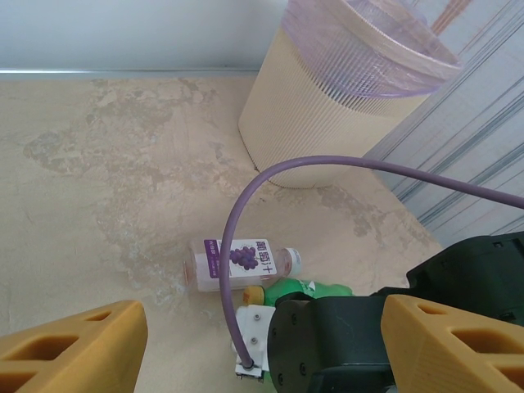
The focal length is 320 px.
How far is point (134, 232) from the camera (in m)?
0.41
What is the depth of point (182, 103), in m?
0.62
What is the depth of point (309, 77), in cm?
43.8
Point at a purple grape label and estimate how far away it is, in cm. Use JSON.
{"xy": [241, 264], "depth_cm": 40.2}
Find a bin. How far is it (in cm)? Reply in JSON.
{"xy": [343, 106], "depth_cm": 43.6}
